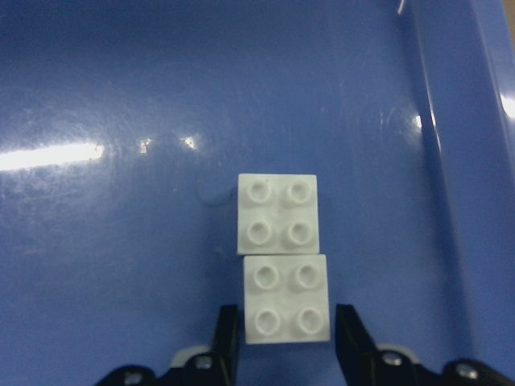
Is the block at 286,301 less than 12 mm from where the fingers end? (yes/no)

No.

